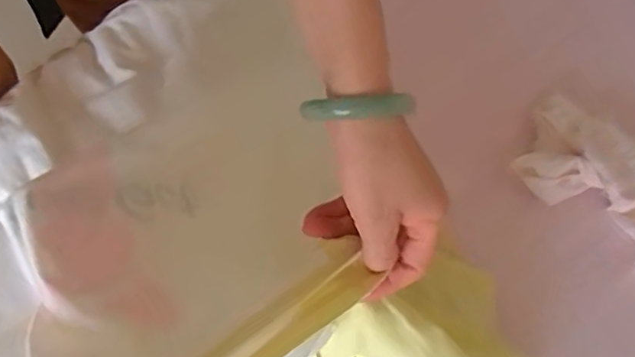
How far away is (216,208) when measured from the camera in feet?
1.666

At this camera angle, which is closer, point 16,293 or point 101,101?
point 16,293

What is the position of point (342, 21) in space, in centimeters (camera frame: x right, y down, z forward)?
(1.4, -8.5, 32.6)

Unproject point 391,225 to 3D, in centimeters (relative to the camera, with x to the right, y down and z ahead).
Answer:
(4.4, 2.8, 34.9)

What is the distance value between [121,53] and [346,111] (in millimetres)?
402

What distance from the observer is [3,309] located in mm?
465

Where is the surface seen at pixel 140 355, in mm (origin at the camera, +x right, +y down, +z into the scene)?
(-100, 101, 341)

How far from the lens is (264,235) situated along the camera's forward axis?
0.503 metres

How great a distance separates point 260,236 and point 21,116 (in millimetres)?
292

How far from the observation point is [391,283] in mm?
382

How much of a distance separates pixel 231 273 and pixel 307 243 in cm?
6.7

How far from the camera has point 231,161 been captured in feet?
1.697

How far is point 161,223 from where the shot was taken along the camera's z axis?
0.493 meters

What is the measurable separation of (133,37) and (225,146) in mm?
241

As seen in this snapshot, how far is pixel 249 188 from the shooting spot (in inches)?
20.20

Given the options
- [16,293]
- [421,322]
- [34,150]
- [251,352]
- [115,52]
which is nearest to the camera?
[251,352]

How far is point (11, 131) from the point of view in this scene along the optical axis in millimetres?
606

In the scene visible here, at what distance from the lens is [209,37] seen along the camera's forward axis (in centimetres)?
64.5

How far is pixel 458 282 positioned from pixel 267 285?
0.566 feet

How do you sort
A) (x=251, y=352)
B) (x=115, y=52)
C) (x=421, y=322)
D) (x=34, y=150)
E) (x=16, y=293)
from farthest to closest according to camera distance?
(x=115, y=52) > (x=34, y=150) > (x=16, y=293) > (x=421, y=322) > (x=251, y=352)

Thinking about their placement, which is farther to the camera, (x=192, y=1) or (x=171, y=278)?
(x=192, y=1)

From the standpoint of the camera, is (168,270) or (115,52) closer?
(168,270)

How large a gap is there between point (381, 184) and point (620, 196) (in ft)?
1.187
